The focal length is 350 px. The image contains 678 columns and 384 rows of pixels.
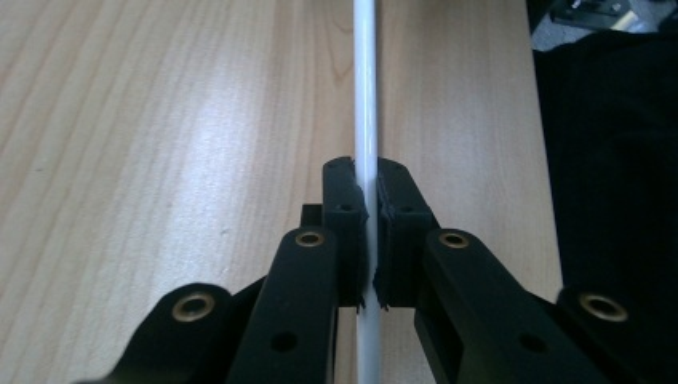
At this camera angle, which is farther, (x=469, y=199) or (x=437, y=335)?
(x=469, y=199)

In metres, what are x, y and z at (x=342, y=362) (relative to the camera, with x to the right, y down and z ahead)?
(0.001, 0.051, 0.105)

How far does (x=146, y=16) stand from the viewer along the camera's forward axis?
0.514ft

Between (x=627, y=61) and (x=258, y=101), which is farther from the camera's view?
(x=627, y=61)

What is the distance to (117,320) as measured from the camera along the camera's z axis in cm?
11.5

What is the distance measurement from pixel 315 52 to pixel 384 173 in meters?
0.09

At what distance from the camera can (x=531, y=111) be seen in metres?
0.17

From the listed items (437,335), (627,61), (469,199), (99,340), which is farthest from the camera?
(627,61)

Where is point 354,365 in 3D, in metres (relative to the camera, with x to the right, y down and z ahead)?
(0.005, 0.055, 0.110)

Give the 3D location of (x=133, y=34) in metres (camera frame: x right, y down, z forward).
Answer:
(-0.091, -0.070, 0.153)

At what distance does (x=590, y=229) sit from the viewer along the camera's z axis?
0.572 ft

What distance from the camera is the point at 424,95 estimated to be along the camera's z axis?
0.16m

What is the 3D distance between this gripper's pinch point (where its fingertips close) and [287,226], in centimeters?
3.8

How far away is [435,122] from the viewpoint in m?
0.16

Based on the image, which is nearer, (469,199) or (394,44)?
(469,199)

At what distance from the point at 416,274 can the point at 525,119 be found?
0.12 metres

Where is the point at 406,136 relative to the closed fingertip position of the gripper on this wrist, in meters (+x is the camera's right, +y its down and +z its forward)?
(0.020, -0.026, 0.041)

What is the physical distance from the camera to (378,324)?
0.10m

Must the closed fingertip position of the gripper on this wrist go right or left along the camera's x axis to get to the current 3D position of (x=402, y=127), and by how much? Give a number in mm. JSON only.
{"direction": "right", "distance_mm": 18}

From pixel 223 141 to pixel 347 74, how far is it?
0.211 feet

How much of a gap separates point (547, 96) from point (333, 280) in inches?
7.94

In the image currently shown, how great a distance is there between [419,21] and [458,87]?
0.04 m

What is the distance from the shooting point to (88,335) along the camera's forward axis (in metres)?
0.11

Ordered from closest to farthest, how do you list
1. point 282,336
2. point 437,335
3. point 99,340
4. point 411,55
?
point 282,336
point 437,335
point 99,340
point 411,55

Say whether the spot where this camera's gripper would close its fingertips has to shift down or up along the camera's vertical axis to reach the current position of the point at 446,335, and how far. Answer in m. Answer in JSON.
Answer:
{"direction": "down", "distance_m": 0.028}

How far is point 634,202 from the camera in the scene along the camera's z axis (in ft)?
0.58

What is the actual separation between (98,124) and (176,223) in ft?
0.17
